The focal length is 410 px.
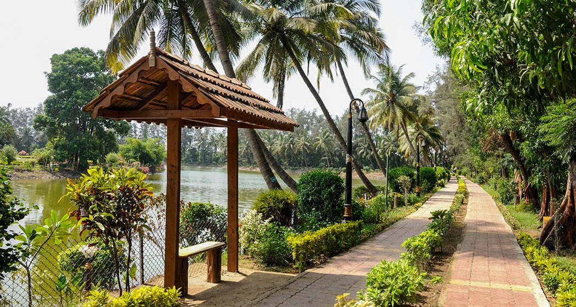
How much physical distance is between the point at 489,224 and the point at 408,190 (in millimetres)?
9156

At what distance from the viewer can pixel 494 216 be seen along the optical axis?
53.7 feet

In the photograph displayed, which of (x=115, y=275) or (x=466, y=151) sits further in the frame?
(x=466, y=151)

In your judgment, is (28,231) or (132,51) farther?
(132,51)

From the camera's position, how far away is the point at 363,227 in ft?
37.4

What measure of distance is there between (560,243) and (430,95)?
37963mm

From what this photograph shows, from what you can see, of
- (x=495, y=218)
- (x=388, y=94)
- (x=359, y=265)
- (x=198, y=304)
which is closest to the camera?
(x=198, y=304)

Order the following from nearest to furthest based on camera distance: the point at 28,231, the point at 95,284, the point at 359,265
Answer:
1. the point at 28,231
2. the point at 95,284
3. the point at 359,265

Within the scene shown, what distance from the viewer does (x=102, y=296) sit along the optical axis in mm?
4340

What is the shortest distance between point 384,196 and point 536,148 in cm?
627

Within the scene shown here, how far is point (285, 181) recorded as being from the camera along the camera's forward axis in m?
13.9

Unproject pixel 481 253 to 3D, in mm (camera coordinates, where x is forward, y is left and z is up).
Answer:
(9273, -4324, -2227)

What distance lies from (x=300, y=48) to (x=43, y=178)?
29.4m

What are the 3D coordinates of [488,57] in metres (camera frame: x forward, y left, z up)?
(5.06, -2.44, 1.17)

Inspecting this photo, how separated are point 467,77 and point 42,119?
4068cm

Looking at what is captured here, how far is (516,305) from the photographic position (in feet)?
18.3

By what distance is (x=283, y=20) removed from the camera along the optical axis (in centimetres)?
1719

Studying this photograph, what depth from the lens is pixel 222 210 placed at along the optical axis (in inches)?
393

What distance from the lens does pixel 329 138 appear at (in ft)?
242

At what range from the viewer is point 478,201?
2262cm

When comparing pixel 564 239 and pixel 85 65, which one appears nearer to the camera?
pixel 564 239

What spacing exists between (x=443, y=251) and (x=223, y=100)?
6589mm

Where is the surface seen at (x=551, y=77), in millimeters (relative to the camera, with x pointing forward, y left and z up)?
(4590, -2916, 846)
